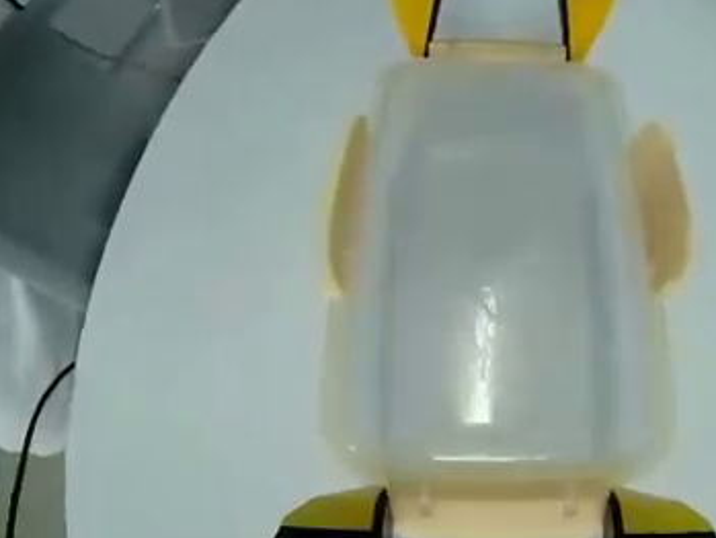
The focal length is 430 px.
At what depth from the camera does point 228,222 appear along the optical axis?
258 mm

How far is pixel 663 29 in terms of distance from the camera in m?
0.253

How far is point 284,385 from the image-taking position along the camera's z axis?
20.8 centimetres

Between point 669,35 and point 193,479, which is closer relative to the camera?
point 193,479

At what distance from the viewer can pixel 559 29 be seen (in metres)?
0.265

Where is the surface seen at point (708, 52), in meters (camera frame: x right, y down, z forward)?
(0.264, -0.190, 0.235)

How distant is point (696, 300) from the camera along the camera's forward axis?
0.168 metres

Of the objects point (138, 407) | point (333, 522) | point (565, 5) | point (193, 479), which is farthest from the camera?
point (138, 407)

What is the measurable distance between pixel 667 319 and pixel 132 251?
1.071 ft

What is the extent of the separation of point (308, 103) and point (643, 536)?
295 millimetres

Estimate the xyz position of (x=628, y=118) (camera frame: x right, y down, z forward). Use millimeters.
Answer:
(161, -100, 222)

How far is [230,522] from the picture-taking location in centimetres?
18.8

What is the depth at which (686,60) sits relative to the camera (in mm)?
235

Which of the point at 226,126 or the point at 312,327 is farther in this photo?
the point at 226,126

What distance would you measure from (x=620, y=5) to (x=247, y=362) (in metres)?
0.390

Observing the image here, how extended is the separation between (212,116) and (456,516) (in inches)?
12.19

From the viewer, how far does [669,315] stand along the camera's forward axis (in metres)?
0.170

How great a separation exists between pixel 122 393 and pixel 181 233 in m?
0.105

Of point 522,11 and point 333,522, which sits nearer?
point 333,522

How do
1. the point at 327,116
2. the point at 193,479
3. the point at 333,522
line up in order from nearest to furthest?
the point at 333,522 < the point at 193,479 < the point at 327,116

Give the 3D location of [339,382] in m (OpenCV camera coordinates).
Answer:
(-0.010, 0.053, 0.201)

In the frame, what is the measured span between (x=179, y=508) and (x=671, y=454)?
0.825ft

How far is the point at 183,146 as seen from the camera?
30.3cm
